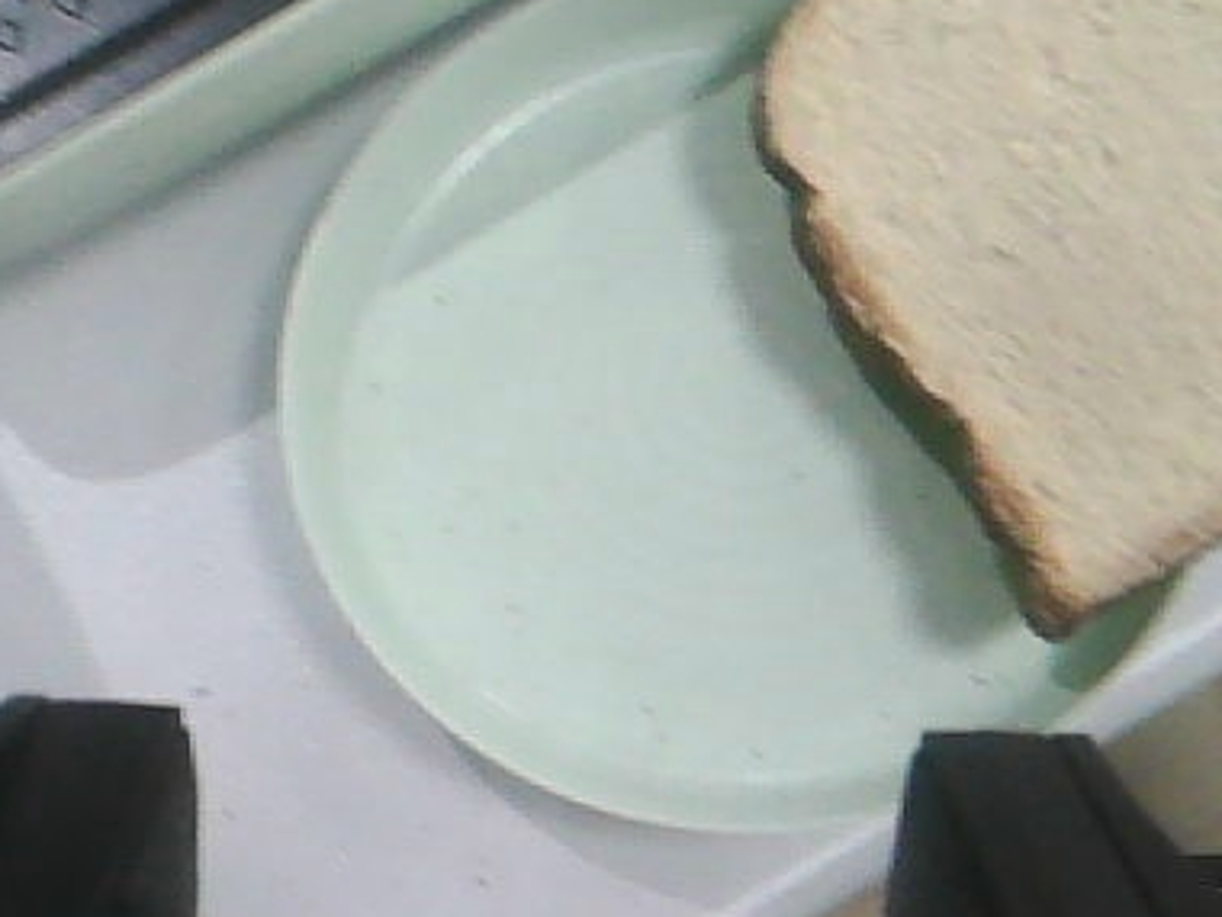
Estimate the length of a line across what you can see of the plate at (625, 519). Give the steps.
Real size ≈ 17.4 cm
Edges: (458, 54), (857, 814)
Size in the image = sqrt((857 - 458)^2 + (814 - 54)^2) = 858 px
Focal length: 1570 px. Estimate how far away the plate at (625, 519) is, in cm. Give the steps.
Depth = focal length * real size / size in the image = 1570 * 17.4 / 858 = 31.8 cm
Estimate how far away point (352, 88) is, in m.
0.352
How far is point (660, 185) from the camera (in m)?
0.339
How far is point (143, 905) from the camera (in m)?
0.098
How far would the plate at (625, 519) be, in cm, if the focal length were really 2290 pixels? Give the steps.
Depth = focal length * real size / size in the image = 2290 * 17.4 / 858 = 46.4 cm
